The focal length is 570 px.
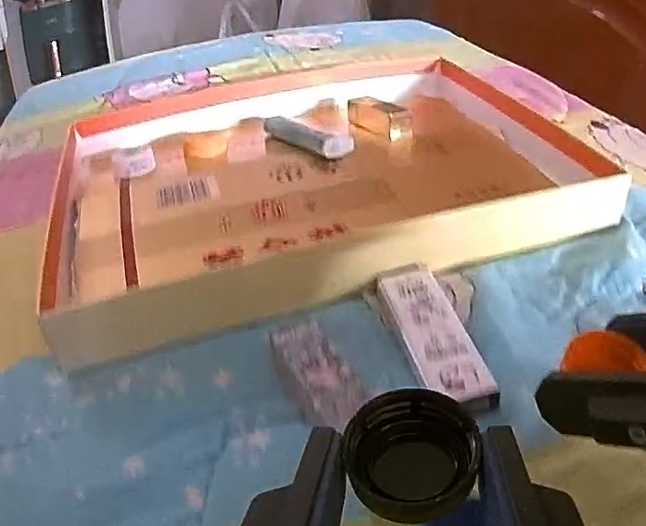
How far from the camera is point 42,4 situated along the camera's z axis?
1.487 metres

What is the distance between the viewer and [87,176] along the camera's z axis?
0.367 meters

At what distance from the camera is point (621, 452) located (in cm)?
17.4

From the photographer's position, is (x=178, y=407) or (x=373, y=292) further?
(x=373, y=292)

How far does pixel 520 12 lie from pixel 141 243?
0.839 m

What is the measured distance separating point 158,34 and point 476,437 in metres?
2.146

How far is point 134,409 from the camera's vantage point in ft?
0.691

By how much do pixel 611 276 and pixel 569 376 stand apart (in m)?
0.138

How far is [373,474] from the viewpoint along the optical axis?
112mm

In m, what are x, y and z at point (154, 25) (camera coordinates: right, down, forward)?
(-0.649, -0.873, 1.924)

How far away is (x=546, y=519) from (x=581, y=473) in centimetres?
11.2

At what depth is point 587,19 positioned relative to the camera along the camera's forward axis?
729 mm

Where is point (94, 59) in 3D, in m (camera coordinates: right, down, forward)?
(-0.747, -0.643, 1.637)

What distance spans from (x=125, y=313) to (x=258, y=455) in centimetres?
7.9

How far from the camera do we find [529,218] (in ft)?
0.870

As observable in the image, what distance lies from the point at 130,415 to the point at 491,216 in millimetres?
180

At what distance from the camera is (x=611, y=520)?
0.154 metres

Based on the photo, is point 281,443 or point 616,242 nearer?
point 281,443

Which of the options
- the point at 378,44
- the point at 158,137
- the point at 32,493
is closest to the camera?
the point at 32,493

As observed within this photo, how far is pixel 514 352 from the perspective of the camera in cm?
21.9

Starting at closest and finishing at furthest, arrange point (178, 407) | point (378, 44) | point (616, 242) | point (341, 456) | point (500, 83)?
point (341, 456)
point (178, 407)
point (616, 242)
point (500, 83)
point (378, 44)

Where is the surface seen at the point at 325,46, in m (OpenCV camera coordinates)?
(-0.003, -0.244, 0.613)

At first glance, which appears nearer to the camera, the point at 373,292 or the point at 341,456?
the point at 341,456
